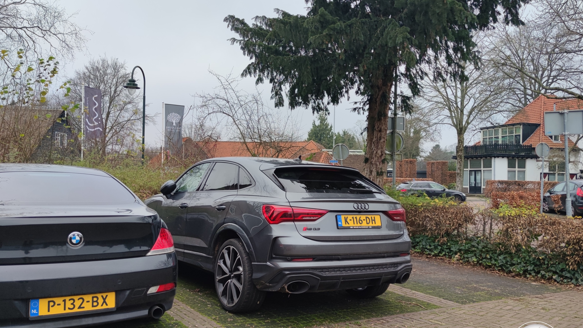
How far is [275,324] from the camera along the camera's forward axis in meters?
4.54

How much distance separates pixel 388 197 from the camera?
518cm

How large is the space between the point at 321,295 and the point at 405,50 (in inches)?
245

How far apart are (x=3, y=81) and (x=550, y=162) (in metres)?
39.8

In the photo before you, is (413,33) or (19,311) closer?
(19,311)

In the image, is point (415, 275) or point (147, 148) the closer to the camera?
point (415, 275)

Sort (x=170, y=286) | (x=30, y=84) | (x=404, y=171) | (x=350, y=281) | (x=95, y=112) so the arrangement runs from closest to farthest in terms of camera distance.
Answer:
(x=170, y=286)
(x=350, y=281)
(x=30, y=84)
(x=95, y=112)
(x=404, y=171)

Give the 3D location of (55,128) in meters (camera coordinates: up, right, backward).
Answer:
(0.90, -5.98, -12.31)

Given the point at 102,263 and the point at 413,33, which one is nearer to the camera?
the point at 102,263

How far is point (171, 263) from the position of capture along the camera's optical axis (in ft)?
12.6

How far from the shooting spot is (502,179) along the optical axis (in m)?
46.0

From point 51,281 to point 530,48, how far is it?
75.7 feet

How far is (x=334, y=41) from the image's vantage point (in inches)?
426

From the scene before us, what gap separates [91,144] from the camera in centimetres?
1297

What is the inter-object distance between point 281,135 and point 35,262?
10537mm

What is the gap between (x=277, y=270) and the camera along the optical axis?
14.0 feet

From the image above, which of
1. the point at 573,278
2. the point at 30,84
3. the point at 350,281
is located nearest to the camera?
the point at 350,281

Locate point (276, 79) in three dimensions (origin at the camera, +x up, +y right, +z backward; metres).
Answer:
(2.18, -0.39, -12.64)

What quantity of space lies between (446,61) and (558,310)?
26.2 feet

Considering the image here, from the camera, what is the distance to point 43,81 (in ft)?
34.8

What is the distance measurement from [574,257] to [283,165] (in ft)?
14.8

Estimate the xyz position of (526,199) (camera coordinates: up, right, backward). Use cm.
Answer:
(-164, 1088, -2272)

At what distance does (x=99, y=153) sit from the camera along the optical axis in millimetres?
12770
